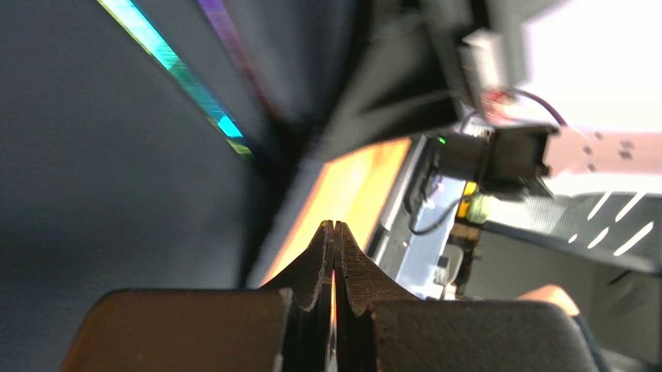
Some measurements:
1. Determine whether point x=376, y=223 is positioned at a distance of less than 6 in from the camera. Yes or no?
No.
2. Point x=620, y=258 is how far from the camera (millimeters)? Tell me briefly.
From the viewpoint of this photo, point x=620, y=258 is 3635 mm away.
